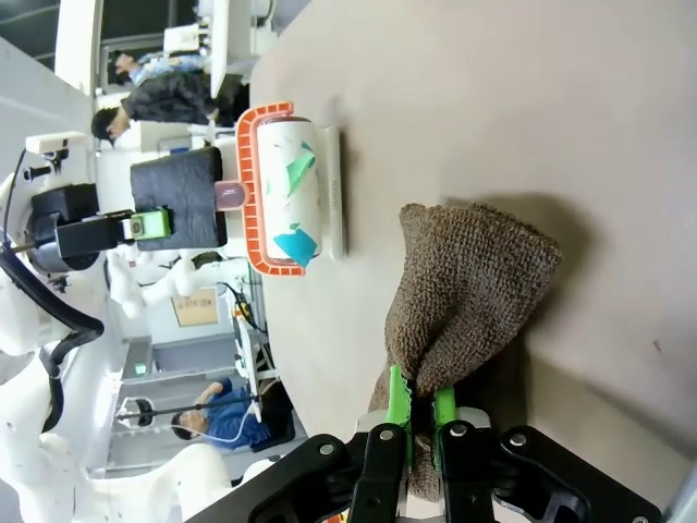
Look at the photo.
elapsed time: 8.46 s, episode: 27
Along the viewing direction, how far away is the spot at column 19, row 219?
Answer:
Approximately 28.6 cm
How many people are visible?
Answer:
Three people are visible in the background.
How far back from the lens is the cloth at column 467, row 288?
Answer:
Approximately 11.9 cm
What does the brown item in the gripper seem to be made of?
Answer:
Fabric
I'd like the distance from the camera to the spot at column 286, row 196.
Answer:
Approximately 26.4 cm
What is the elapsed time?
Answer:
8.46 s
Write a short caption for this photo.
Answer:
A gripper with green fingertips holds a brown cloth over a pale table in a robotics workspace.
